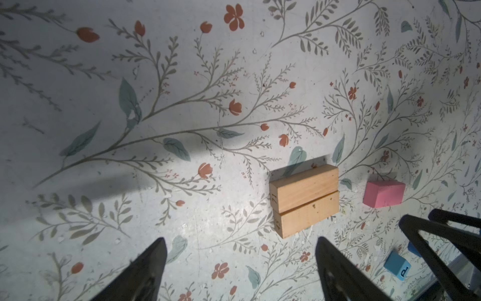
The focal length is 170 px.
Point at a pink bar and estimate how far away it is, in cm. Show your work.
Position in the image: (384, 192)
Opposite edges: (383, 181), (385, 206)
Span in pixels = √((385 - 383)² + (206 - 181)²) = 25 px
Real span ≈ 3.2 cm
Depth = focal length × real span / span in pixels = 170 × 3.2 / 25 = 21.8 cm
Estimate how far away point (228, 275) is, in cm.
16.4
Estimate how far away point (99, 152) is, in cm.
10.9
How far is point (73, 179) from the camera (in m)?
0.106
